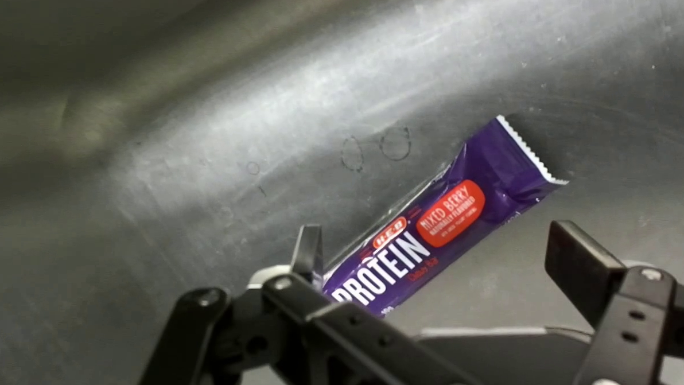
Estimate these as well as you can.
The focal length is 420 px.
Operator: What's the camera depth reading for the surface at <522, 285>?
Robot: Around 22.4 cm
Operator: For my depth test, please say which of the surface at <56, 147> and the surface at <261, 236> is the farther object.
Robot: The surface at <261, 236>
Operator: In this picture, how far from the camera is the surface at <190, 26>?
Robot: Around 18.8 cm
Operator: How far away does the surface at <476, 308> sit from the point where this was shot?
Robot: Around 23.5 cm
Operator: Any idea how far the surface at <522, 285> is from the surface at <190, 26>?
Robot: Around 21.0 cm
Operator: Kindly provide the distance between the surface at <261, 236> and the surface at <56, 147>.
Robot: Around 10.8 cm
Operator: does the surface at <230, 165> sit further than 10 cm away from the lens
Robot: Yes
